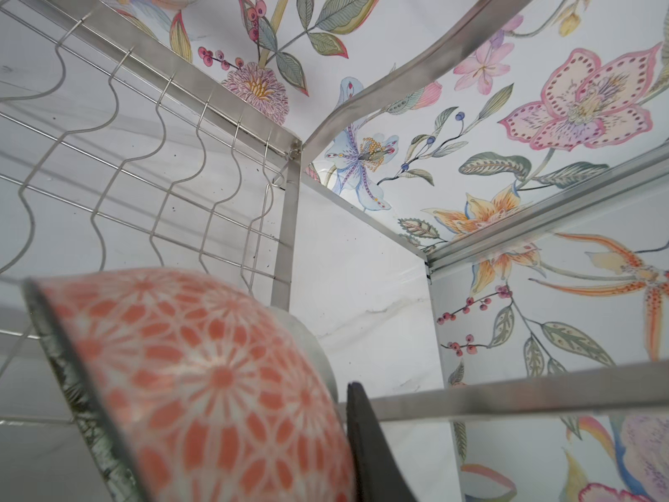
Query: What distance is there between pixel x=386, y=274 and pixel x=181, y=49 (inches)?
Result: The distance is about 16.0 in.
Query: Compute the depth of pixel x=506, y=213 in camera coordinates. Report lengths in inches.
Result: 20.7 in or so.
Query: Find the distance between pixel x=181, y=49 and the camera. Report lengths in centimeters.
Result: Roughly 32.0 cm from the viewpoint.
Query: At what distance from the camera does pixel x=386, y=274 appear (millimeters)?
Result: The depth is 470 mm.
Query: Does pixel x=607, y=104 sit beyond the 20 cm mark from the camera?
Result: Yes
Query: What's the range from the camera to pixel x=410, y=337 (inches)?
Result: 17.6 in.
